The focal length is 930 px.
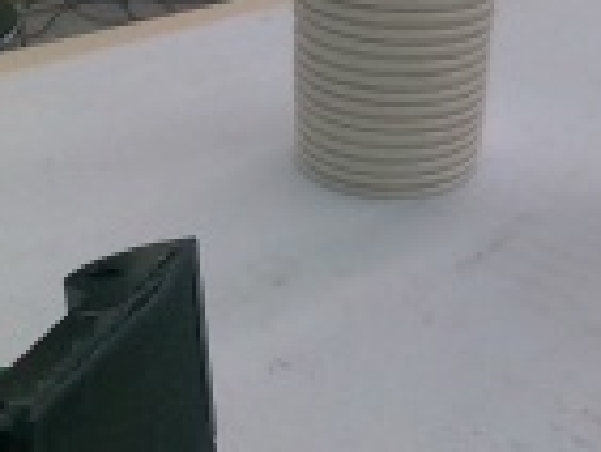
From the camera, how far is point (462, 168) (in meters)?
0.34

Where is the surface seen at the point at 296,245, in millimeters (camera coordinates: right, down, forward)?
(0, 7, 312)

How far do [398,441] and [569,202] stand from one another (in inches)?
5.70

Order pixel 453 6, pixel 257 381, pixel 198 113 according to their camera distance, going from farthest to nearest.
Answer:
1. pixel 198 113
2. pixel 453 6
3. pixel 257 381

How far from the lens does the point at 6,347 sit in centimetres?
26.8

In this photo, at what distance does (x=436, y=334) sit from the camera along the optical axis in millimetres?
267

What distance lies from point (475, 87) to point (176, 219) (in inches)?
4.51

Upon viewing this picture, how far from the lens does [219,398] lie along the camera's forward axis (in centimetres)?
24.7

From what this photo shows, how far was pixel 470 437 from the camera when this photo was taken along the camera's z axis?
229mm

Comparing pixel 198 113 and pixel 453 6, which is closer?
pixel 453 6

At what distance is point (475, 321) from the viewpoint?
0.27 metres

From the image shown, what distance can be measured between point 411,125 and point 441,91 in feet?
0.05

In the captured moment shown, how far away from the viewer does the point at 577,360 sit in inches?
9.99

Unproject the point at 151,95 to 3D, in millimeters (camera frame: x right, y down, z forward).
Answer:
(-62, -55, 422)

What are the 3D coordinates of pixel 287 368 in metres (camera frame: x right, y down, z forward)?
(-0.003, 0.039, 0.256)

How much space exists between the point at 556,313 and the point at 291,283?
0.270 ft

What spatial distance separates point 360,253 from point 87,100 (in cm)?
16.7

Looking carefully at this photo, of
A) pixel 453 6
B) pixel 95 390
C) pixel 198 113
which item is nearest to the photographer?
pixel 95 390

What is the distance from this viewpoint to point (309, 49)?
0.33 metres

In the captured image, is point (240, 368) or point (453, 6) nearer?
point (240, 368)

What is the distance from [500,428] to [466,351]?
3.3cm

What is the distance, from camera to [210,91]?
16.75 inches
